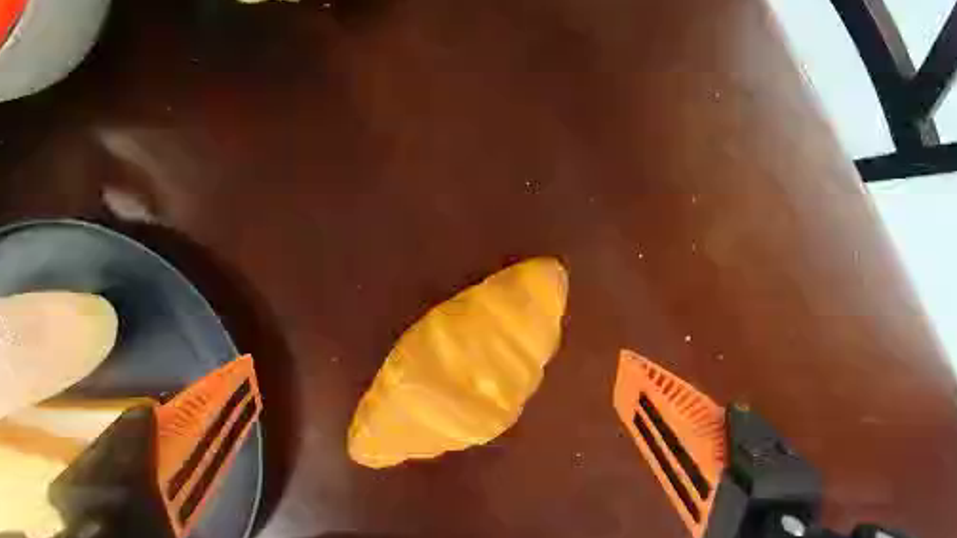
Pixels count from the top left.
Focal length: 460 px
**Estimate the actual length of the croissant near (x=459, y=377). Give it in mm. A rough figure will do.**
About 116 mm

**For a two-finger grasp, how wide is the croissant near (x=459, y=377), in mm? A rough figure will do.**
About 62 mm

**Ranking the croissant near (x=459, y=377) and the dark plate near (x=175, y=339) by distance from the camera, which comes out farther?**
The dark plate

